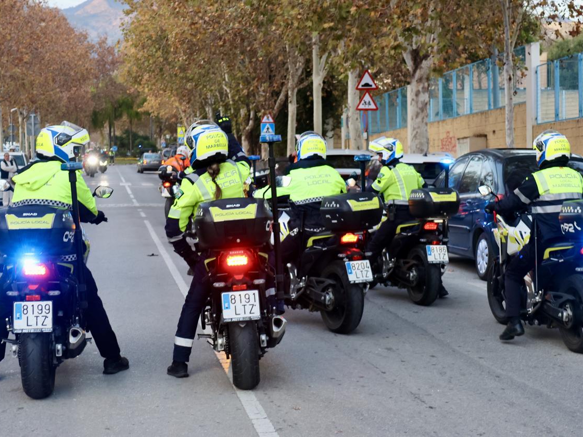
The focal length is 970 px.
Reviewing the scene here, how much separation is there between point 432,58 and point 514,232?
1632 cm

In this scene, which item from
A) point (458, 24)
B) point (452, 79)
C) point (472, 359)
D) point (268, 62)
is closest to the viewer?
point (472, 359)

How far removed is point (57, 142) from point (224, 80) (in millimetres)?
40525

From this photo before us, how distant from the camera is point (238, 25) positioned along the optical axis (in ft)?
108

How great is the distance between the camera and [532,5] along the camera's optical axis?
20905 millimetres

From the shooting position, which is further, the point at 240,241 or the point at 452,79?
the point at 452,79

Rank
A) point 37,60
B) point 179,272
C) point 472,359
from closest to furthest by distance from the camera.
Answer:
point 472,359, point 179,272, point 37,60

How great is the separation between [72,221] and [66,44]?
71815 mm

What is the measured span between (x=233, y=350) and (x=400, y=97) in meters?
35.0

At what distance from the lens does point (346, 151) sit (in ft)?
60.4

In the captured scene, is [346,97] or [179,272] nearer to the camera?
[179,272]

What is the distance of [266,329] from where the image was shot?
6.76 meters

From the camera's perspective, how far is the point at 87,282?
7019mm

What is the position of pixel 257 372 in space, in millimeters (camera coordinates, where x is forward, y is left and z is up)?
(6581, 228, -1049)

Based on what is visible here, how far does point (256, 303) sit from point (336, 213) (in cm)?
209

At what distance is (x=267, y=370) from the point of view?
7238 millimetres

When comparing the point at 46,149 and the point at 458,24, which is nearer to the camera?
the point at 46,149

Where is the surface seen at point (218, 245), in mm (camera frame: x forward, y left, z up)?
(6479, 486, -183)

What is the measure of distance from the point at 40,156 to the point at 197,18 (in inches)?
1123

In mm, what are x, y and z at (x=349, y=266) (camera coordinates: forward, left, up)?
(8329, -495, -414)

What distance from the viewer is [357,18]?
63.9 feet

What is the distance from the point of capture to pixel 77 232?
261 inches

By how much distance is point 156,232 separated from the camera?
20.2m
